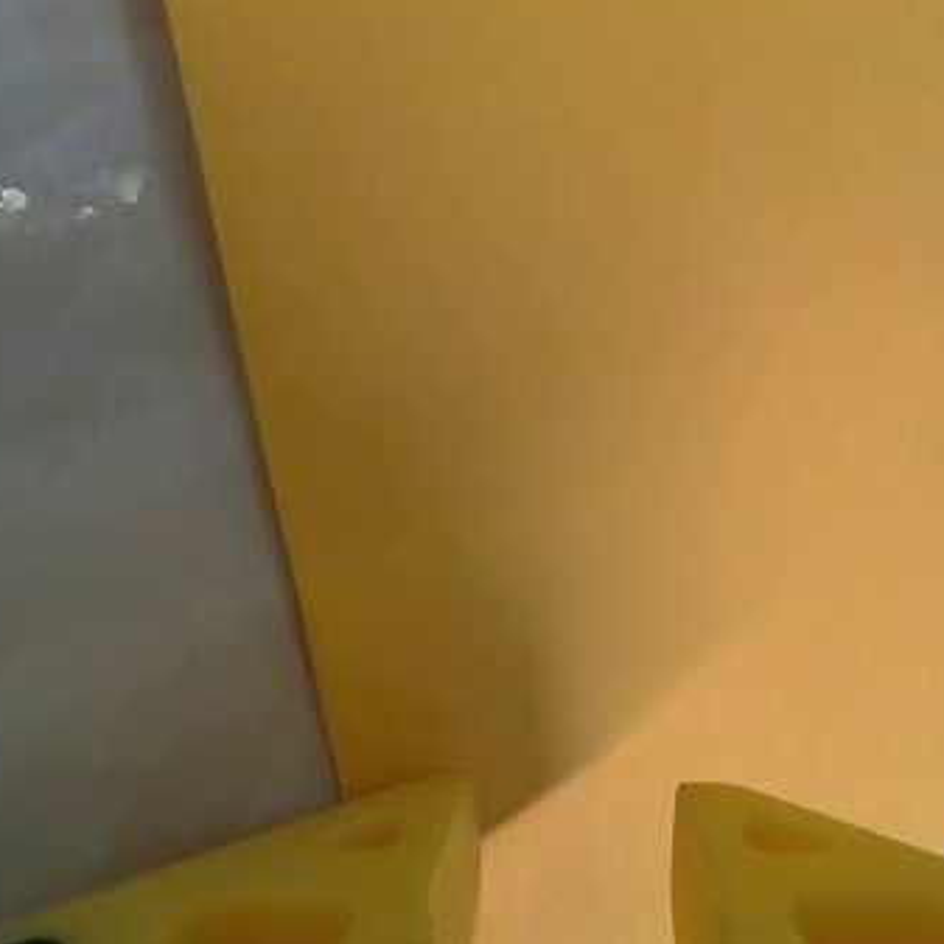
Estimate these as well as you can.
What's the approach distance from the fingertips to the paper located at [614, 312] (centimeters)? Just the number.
2.0
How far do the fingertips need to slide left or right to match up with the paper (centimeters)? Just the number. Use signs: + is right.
+0.3
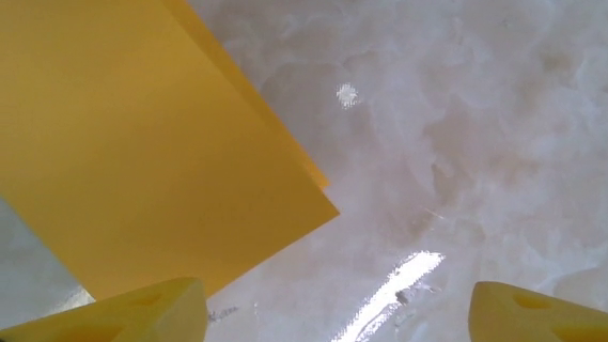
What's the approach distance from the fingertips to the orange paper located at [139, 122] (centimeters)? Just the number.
3.8
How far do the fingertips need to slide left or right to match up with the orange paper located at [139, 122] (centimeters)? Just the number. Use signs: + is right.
-5.6
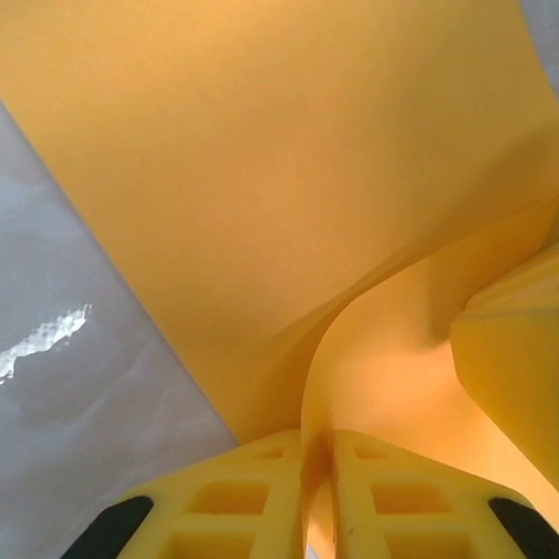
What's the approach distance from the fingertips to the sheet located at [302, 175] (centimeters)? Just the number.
1.6
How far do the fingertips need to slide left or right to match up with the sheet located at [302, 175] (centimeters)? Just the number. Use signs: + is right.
-0.4
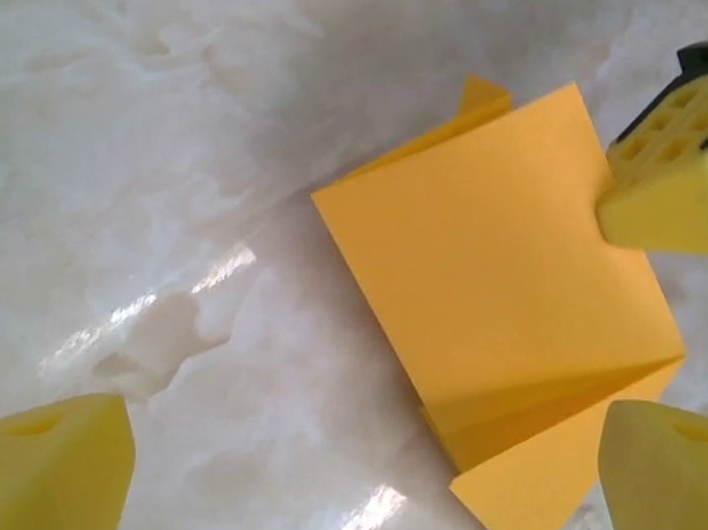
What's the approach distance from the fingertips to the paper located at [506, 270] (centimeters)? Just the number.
9.9
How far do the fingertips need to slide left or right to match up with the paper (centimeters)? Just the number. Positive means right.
+4.3
